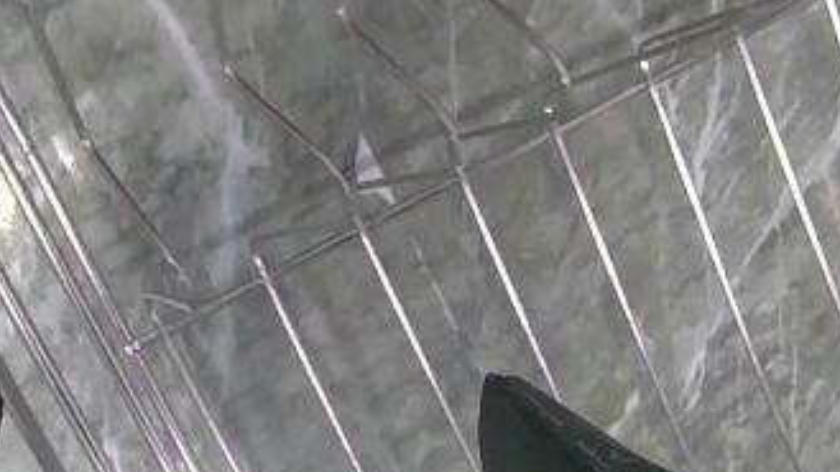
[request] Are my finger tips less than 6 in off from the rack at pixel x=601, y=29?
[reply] no
